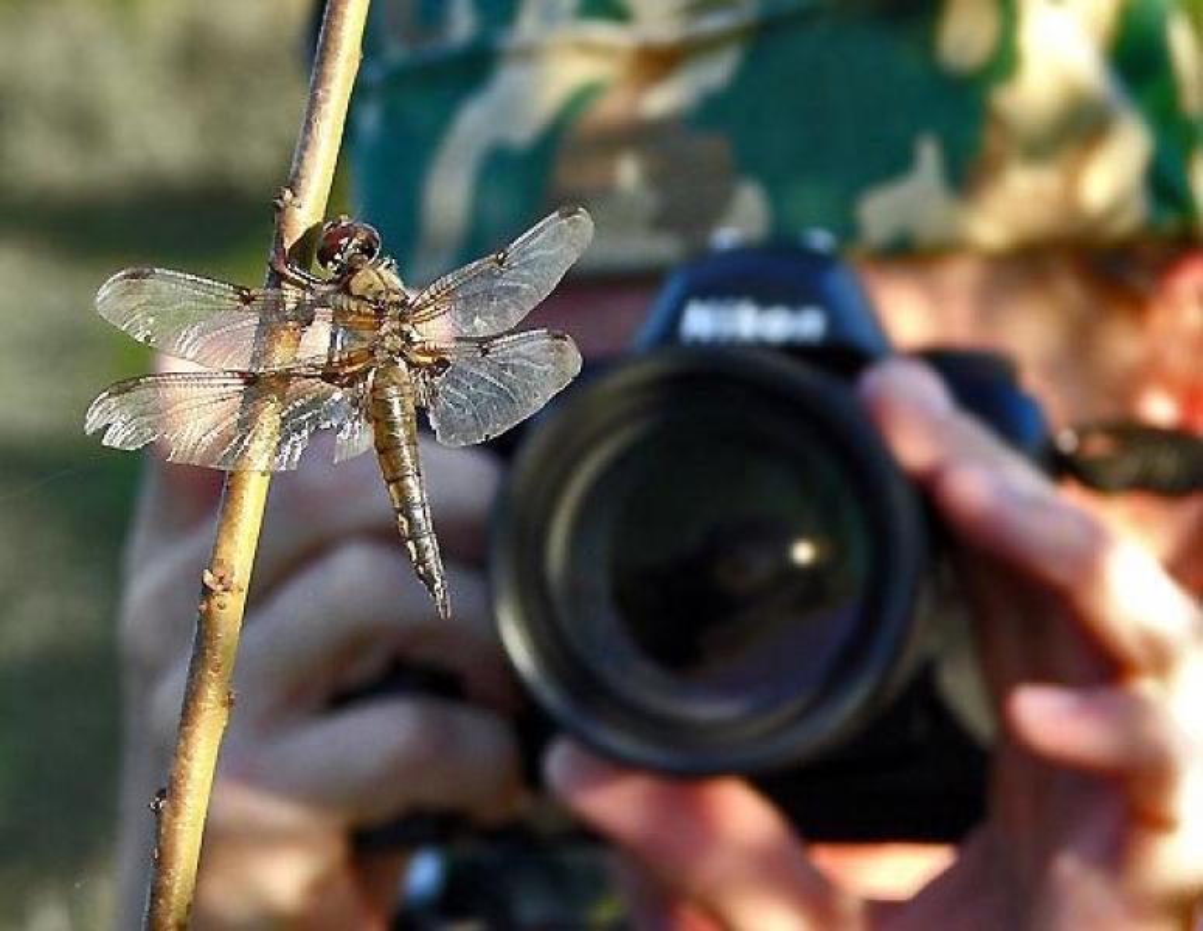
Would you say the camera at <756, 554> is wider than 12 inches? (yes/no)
No
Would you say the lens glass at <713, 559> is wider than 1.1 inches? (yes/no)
Yes
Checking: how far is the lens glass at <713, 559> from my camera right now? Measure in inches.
That's 28.8 inches.
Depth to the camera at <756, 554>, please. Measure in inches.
Approximately 28.6 inches.
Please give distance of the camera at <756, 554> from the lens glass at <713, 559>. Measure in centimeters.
Around 1.1 centimeters, point to point.
